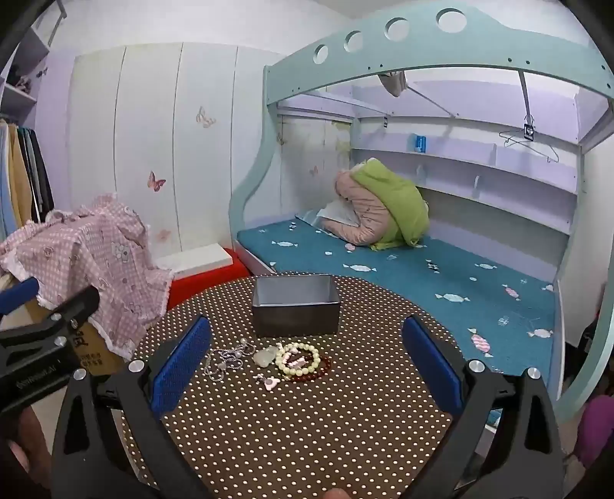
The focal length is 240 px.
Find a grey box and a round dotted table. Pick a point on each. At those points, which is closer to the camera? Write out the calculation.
Grey box: at (296, 305), depth: about 36.3 cm
Round dotted table: at (307, 430), depth: about 22.7 cm
Comparison: 22.7 < 36.3
Closer to the camera: round dotted table
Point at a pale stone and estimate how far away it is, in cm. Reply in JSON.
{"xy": [265, 356], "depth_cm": 33.6}
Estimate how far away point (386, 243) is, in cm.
145.3
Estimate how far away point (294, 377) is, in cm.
30.4
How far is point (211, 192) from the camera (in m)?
1.485
